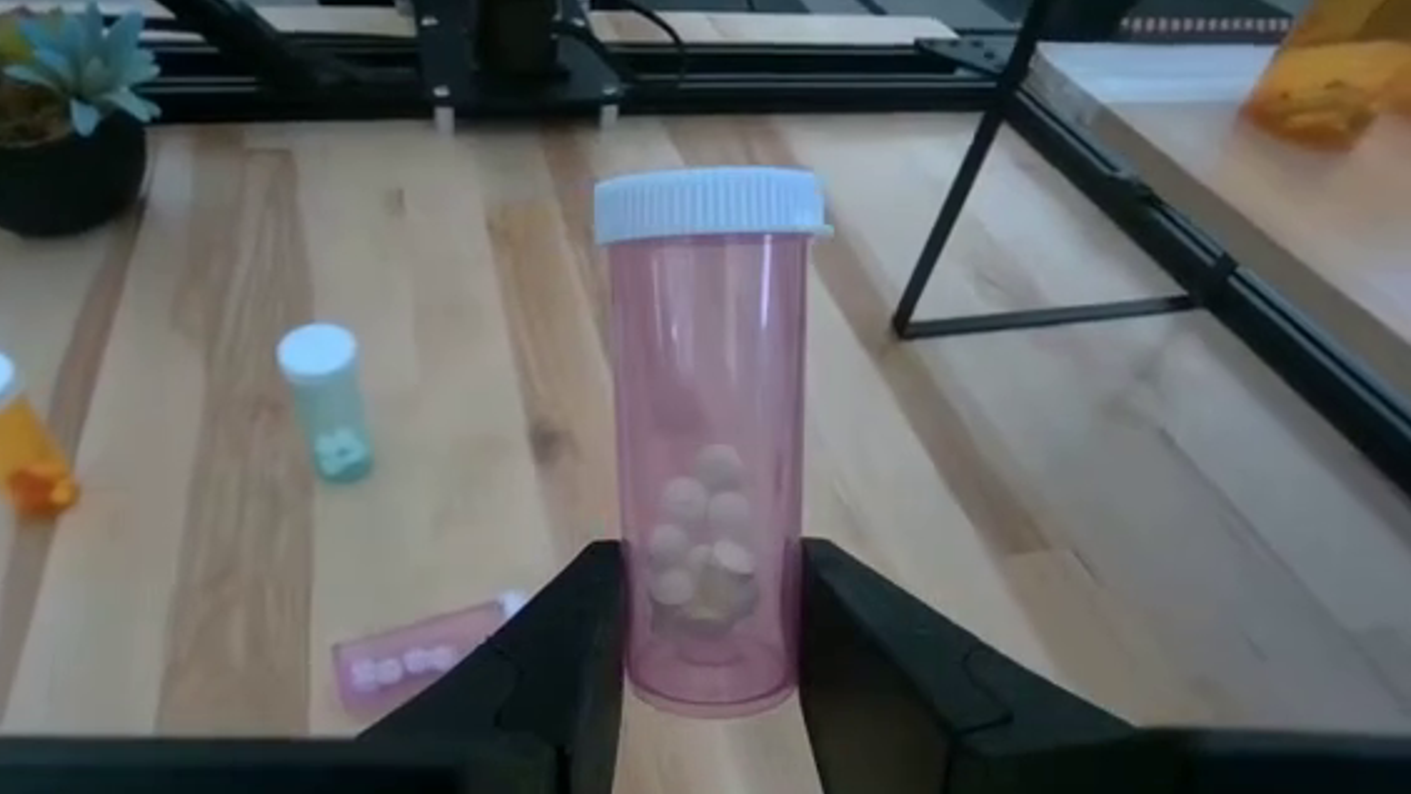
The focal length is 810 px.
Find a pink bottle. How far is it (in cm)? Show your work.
Location: (705, 230)
Endpoints: (706, 171), (745, 712)
Span in the image = √((745 - 706)² + (712 - 171)²) = 542 px
Actual span ≈ 6.2 cm
Distance = focal length × actual span / span in the image = 810 × 6.2 / 542 = 9.3 cm
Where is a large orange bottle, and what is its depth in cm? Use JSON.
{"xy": [1332, 76], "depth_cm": 26.5}
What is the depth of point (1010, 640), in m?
0.304
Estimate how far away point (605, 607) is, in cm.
8.7
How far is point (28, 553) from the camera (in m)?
0.286
